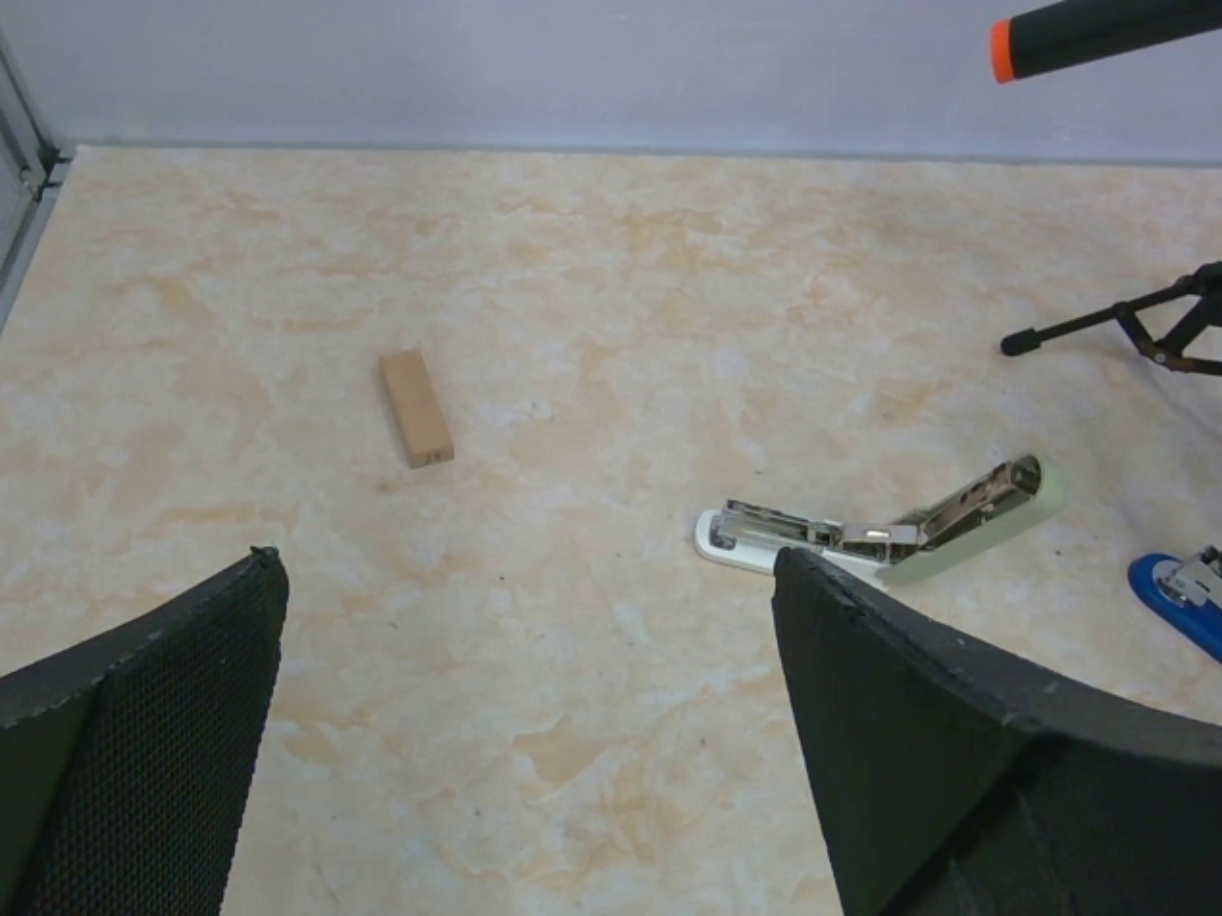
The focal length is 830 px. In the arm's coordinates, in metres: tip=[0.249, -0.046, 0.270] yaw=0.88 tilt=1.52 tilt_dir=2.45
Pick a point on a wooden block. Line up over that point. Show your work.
Wooden block: pixel (430, 447)
Going straight down, the gripper lands at: (495, 870)
Error right in the picture ≈ -0.043 m
Error up in the picture ≈ 0.212 m
Picture right, in the arm's axes = (cos(yaw), sin(yaw)) = (cos(0.88), sin(0.88)) = (0.637, 0.771)
Picture up, in the arm's axes = (-sin(yaw), cos(yaw)) = (-0.771, 0.637)
Move = error right × picture right + error up × picture up = -0.043 × (0.637, 0.771) + 0.212 × (-0.771, 0.637) = (-0.191, 0.102) m
Target = tip + move = (0.249, -0.046) + (-0.191, 0.102) = (0.058, 0.056) m
Distance to move = √((-0.191)² + 0.102²) = 0.217 m
Lined up to begin with (within 0.02 m)? 0.217 ≥ 0.02, so no
